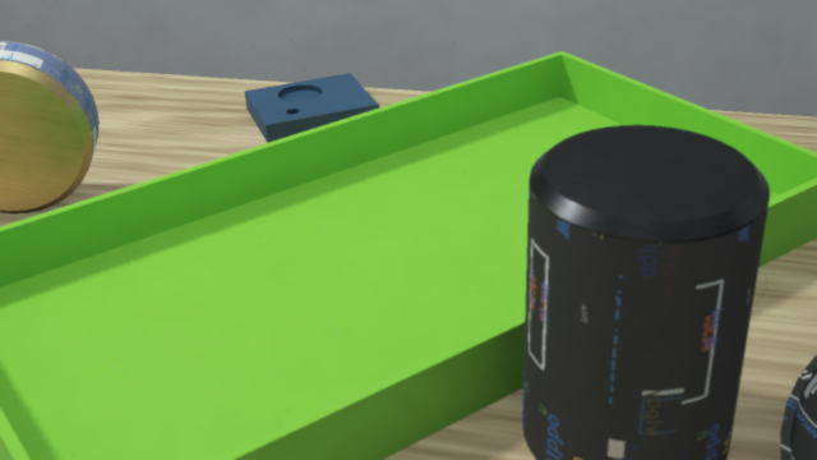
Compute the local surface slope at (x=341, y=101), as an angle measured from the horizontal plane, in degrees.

0 deg.

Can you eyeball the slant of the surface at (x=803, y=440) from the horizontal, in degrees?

32 deg.

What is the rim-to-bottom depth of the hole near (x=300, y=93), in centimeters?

0.4 centimetres.

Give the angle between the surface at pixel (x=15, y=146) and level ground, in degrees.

90 deg.

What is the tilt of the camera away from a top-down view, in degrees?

60 deg.

